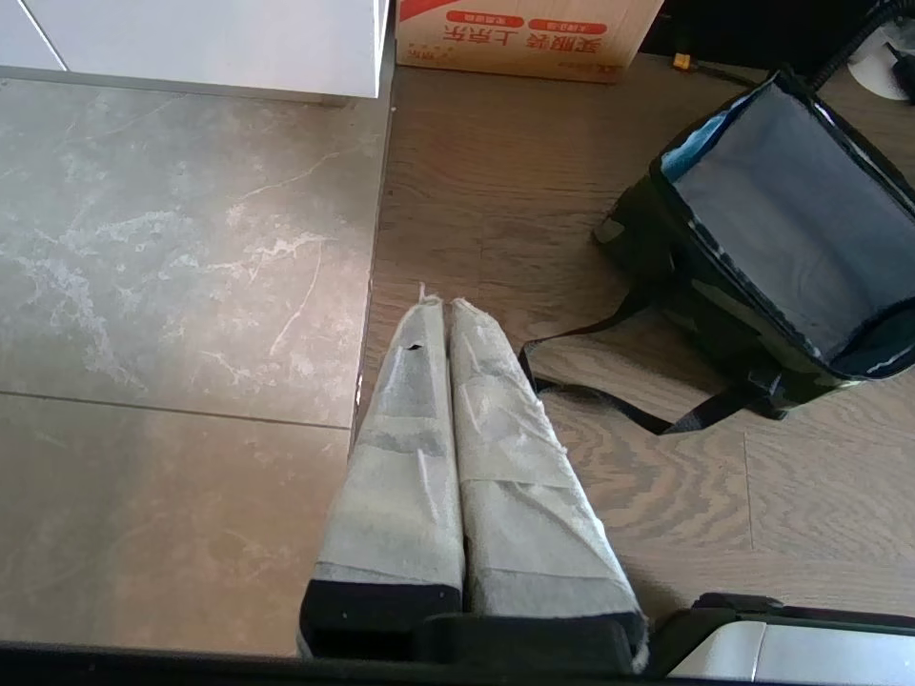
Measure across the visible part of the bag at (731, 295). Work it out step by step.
Physical span ~ 27.4 cm
Opposite edges: (626, 190), (829, 392)
Span in the image = sqrt((829 - 626)**2 + (392 - 190)**2) = 286 px
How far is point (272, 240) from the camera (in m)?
0.770
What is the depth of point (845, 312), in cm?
72.5
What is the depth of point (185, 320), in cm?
73.3
